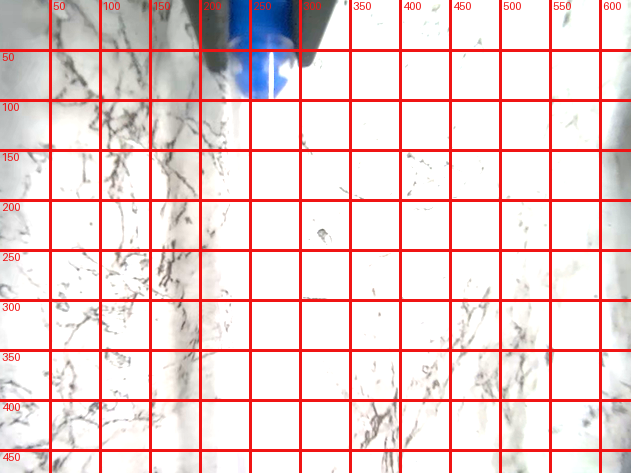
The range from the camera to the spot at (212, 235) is 13.1 cm.
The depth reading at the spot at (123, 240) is 12.5 cm.
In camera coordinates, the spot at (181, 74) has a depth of 12.5 cm.
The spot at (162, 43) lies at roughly 12.3 cm from the camera.
